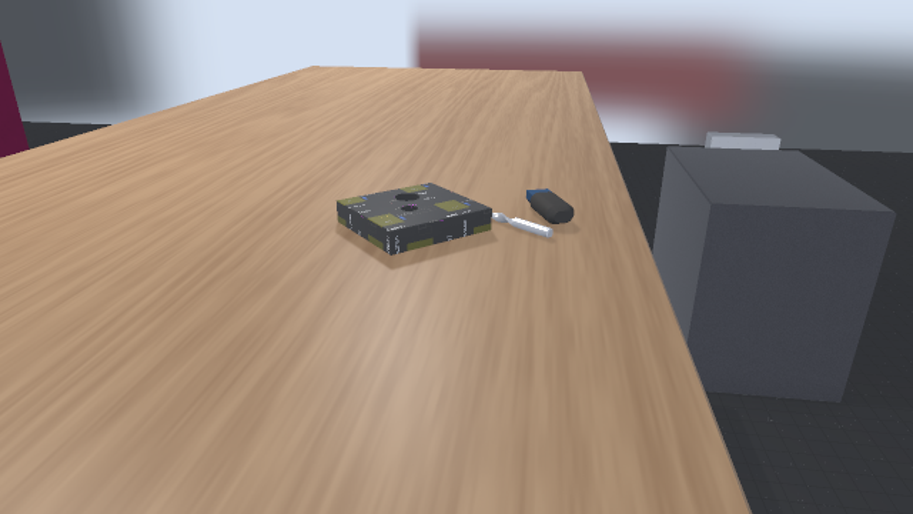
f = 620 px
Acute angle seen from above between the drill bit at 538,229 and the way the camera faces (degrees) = 45°
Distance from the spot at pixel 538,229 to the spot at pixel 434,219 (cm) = 7.8cm
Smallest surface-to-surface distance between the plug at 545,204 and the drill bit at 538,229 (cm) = 1.7cm
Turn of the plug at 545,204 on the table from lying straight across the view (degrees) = 76°
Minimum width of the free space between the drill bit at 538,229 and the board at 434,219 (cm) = 0.9cm
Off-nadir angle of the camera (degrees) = 67°
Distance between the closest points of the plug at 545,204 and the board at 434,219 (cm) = 4.4cm
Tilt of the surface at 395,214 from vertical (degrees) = 88°
